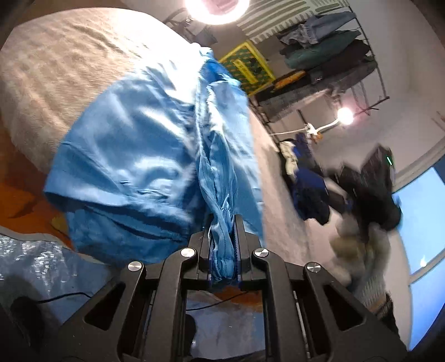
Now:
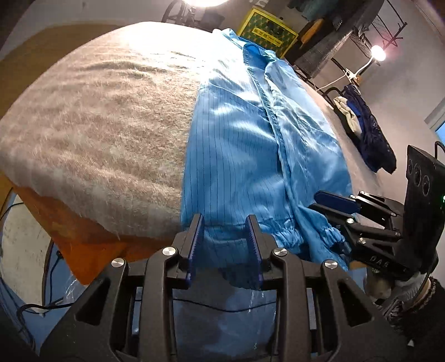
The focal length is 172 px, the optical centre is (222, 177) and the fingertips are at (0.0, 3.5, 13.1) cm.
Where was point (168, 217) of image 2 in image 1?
[47, 141]
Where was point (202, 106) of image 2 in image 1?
[123, 81]
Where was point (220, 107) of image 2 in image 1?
[141, 90]
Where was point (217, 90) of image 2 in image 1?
[147, 77]
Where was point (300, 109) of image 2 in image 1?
[226, 127]
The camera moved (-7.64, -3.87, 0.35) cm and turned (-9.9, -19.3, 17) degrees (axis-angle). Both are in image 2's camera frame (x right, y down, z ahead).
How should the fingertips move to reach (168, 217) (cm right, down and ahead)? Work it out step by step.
Same point in image 1: (47, 141)
Lens distortion: too large to triangulate
Depth ≈ 12.2 cm
Right of the camera ≈ -4.1 cm
Down from the camera ≈ 3.0 cm
From the fingertips = (right, down, depth) - fingertips = (-4.1, 3.0, 12.2) - (0.0, 3.5, 13.1) = (-4.1, -0.5, -0.9) cm
Is that point where the fingertips would close? maybe
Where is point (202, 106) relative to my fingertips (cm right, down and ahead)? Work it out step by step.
Same point in image 1: (123, 81)
Lens distortion: too large to triangulate
Depth ≈ 16.8 cm
Right of the camera ≈ -2.1 cm
Down from the camera ≈ -7.4 cm
From the fingertips = (right, down, depth) - fingertips = (-2.1, -7.4, 16.8) - (0.0, 3.5, 13.1) = (-2.1, -10.9, 3.7) cm
Is that point where the fingertips would close? no
